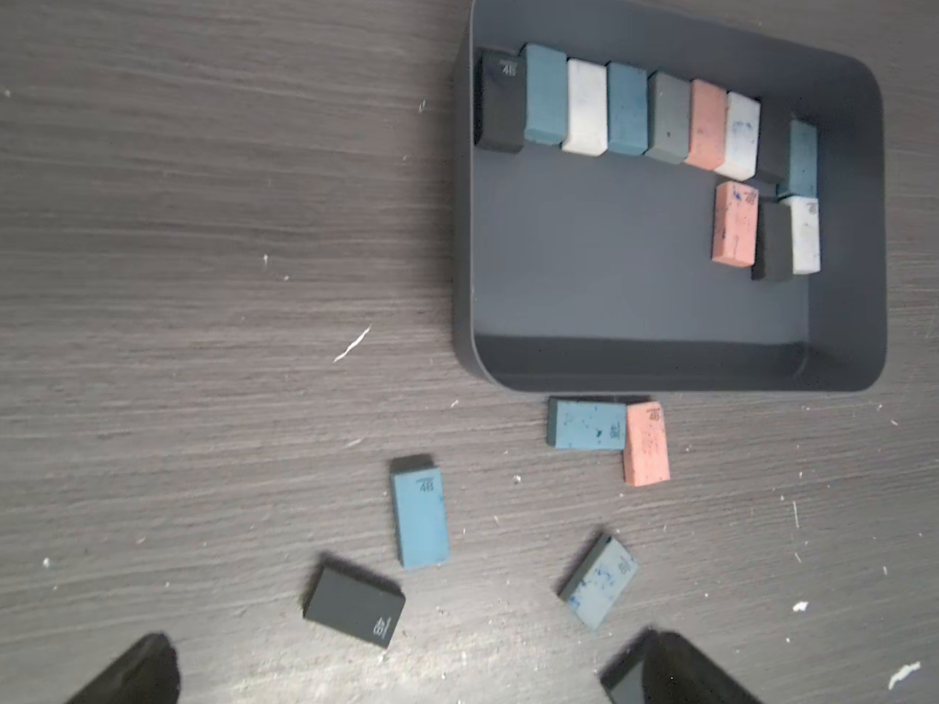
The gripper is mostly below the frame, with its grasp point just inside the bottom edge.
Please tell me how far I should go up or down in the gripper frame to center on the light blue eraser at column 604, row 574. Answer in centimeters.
12.0 cm down

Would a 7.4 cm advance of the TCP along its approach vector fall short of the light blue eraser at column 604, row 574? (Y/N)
Y

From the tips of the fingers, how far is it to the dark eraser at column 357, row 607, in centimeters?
about 14.9 cm

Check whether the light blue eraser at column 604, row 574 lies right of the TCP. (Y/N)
Y

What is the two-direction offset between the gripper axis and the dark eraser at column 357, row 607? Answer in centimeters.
2.1 cm left / 10.5 cm down

